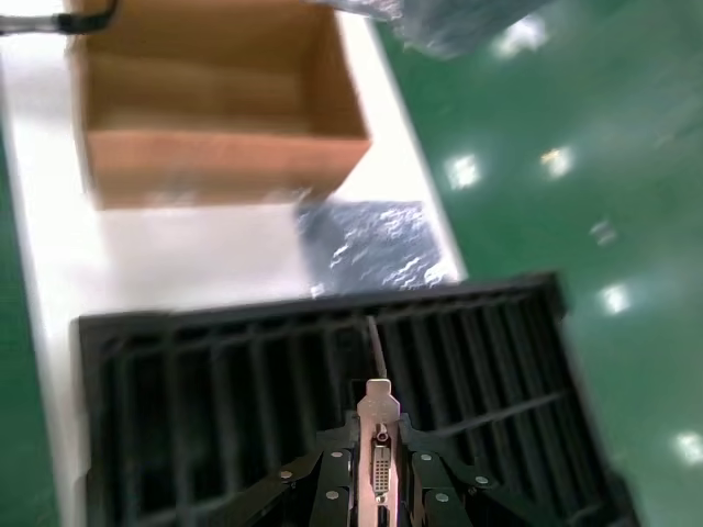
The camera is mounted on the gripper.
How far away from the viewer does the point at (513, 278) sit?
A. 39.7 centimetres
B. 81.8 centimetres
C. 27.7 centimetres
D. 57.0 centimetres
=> D.
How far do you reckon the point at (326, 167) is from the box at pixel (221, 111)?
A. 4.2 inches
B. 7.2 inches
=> B.
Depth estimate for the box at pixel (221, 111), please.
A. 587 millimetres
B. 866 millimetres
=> A.
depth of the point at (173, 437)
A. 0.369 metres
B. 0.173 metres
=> A.
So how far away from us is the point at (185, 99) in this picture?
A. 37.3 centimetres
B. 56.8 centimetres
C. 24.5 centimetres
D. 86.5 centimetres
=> B.
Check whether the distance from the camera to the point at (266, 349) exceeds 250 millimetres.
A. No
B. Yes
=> B.
